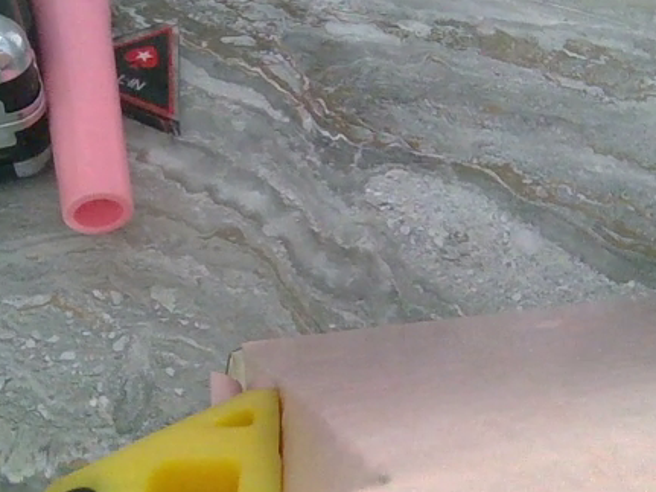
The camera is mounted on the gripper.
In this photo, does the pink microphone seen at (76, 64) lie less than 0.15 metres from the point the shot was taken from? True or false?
False.
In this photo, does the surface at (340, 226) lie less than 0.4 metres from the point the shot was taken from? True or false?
True.
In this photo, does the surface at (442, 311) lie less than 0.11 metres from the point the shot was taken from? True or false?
False.
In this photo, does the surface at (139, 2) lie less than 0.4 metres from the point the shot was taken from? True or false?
True.
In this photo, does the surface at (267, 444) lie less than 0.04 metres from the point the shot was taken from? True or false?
False.
